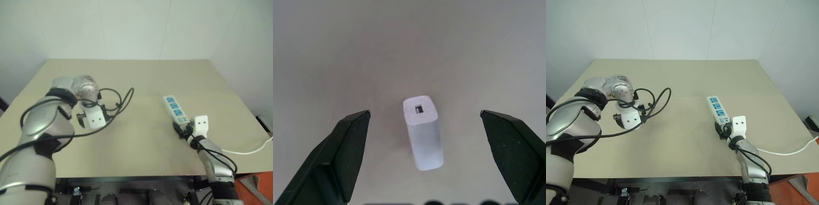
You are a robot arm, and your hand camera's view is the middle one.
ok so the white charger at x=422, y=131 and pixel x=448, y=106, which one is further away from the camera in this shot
Pixel x=448, y=106
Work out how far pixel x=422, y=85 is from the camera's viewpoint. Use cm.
Approx. 12.1 cm
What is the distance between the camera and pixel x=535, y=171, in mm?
Approx. 61 mm
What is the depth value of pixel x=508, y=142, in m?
Approx. 0.075 m
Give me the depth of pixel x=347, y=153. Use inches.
Approx. 2.7 in
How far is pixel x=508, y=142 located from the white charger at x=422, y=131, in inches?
Approx. 1.7 in
